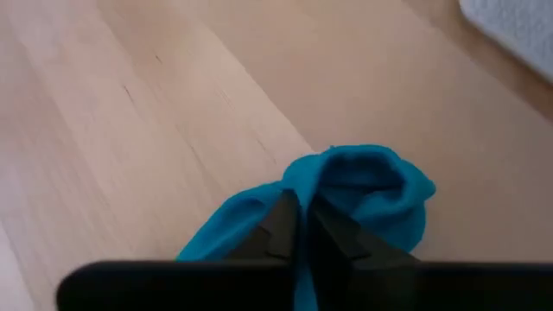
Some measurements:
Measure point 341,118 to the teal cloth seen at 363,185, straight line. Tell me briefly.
Going straight from point 341,118 to the teal cloth seen at 363,185 covers 41 mm.

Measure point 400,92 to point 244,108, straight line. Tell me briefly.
Going straight from point 400,92 to point 244,108 covers 80 mm.

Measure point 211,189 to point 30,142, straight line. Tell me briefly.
Going straight from point 211,189 to point 30,142 covers 106 mm.

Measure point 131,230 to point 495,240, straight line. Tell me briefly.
Going straight from point 131,230 to point 495,240 covers 163 mm.

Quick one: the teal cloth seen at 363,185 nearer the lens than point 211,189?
yes

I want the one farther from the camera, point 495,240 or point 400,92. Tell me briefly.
Between point 495,240 and point 400,92, the more distant from the lens is point 400,92.

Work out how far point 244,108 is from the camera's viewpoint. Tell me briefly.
From the viewpoint of this photo, point 244,108 is 146 mm away.

